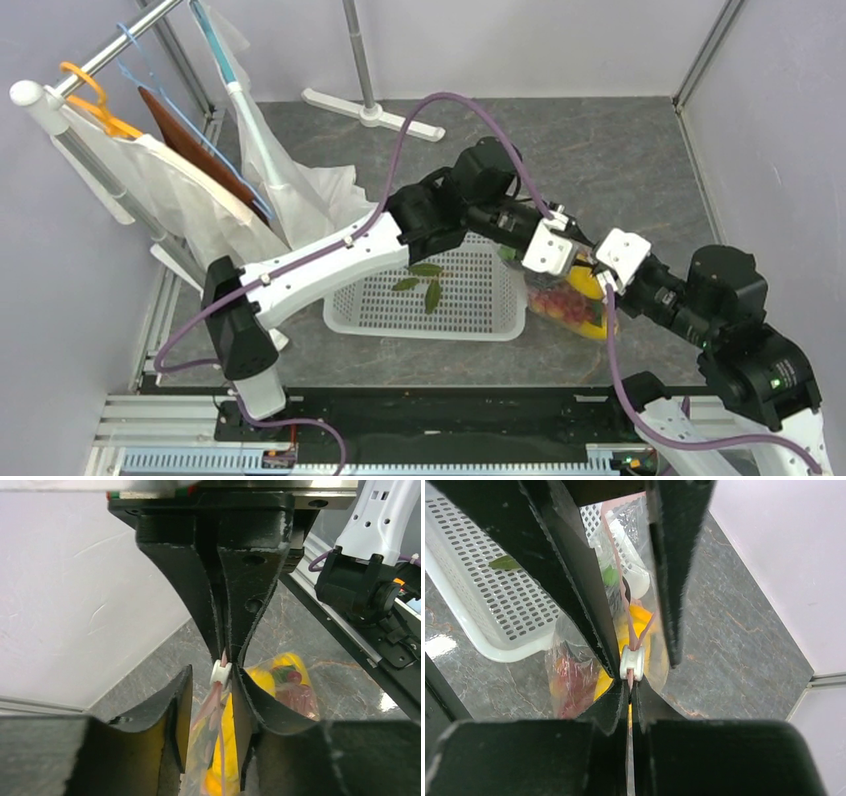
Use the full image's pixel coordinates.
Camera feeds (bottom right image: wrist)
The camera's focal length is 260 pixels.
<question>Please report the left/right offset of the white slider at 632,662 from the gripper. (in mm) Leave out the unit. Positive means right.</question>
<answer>+1</answer>
